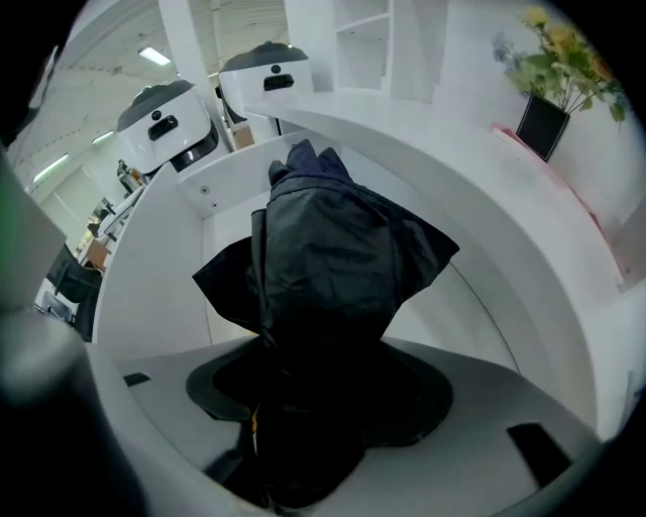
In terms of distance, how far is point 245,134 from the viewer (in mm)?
506

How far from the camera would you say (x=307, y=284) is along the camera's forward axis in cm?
7.5

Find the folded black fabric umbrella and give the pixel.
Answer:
(325, 243)
